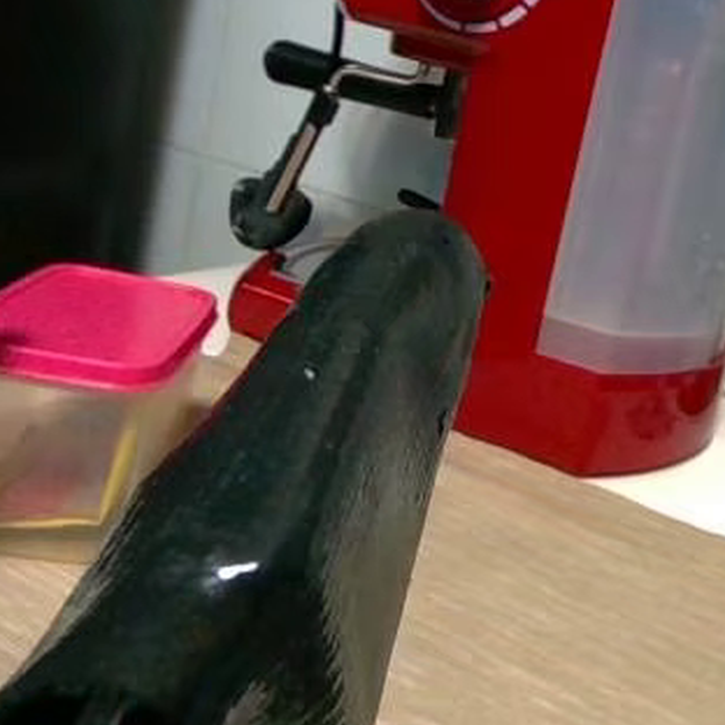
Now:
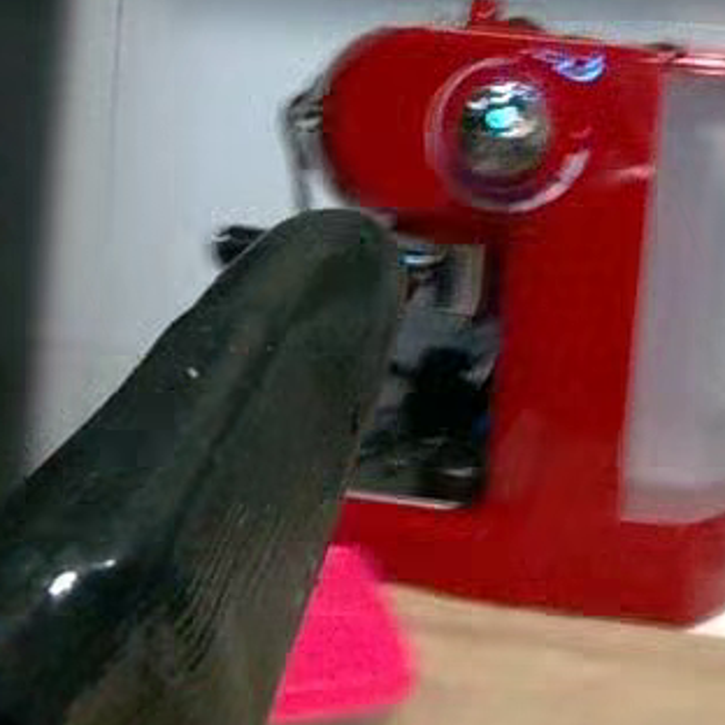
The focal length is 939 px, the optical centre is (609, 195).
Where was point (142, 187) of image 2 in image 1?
[258, 15]
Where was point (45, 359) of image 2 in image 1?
[164, 156]
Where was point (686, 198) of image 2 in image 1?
[647, 40]
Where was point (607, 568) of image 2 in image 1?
[517, 400]
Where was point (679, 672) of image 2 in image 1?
[541, 505]
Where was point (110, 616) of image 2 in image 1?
on the gripper
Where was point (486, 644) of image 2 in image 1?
hidden
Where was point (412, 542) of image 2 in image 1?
hidden
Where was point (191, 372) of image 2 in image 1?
on the gripper
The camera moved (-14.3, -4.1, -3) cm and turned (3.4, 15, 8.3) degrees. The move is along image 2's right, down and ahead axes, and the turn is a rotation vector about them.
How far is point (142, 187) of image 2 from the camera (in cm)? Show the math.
Match in image 1: (258, 15)
Lens distortion: small
Without the rotation = (258, 15) rotated by (-3.4, -15, -8.3) degrees = (-78, 129)
Parallax in x = -78 - 142 = -220 px
Pixels from centre = -78 - 609 = -687 px
Depth = (focal length * move right - pixels from centre * move ahead) / parallax = (939 * (-14.3) - (-687) * (-3)) / (-220) = (-13427.7 - 2061) / (-220) = -15488.7 / (-220) = 70.4 cm
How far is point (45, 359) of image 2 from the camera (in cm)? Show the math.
Match in image 1: (164, 156)
Lens distortion: small
Without the rotation = (164, 156) rotated by (-3.4, -15, -8.3) degrees = (-186, 307)
Parallax in x = -186 - 45 = -231 px
Pixels from centre = -186 - 609 = -795 px
Depth = (focal length * move right - pixels from centre * move ahead) / parallax = (939 * (-14.3) - (-795) * (-3)) / (-231) = (-13427.7 - 2385) / (-231) = -15812.7 / (-231) = 68.5 cm
